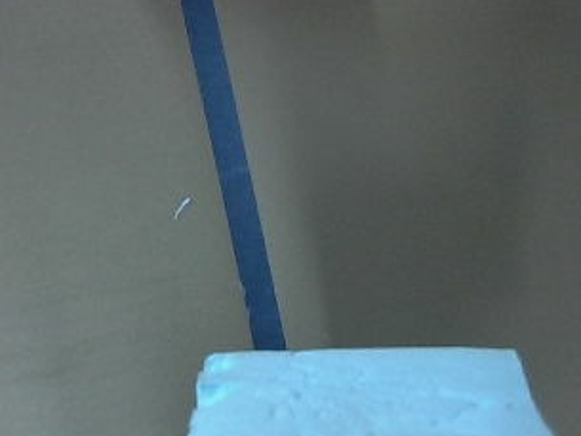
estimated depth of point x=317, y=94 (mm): 270
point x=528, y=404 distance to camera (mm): 141
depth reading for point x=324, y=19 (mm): 268
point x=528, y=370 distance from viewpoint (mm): 274
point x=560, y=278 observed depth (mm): 272
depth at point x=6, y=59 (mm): 271
